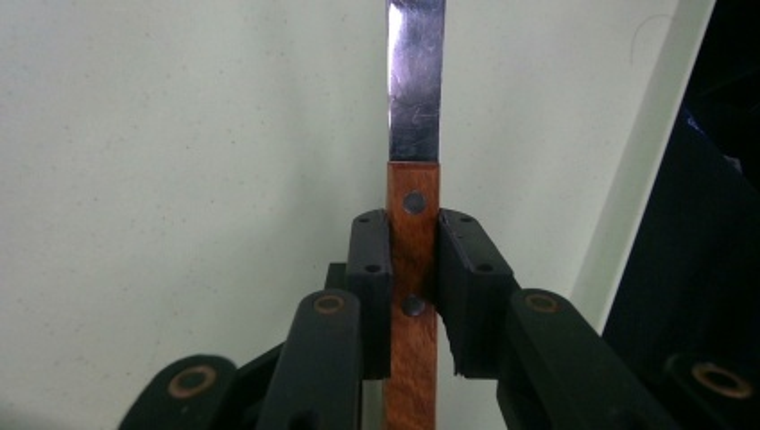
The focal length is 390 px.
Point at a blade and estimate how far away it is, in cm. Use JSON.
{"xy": [409, 97], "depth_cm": 9.0}
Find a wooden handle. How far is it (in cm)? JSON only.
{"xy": [413, 176], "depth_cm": 9.3}
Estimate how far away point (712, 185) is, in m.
0.215
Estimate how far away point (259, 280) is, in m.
0.126
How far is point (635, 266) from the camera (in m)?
0.187
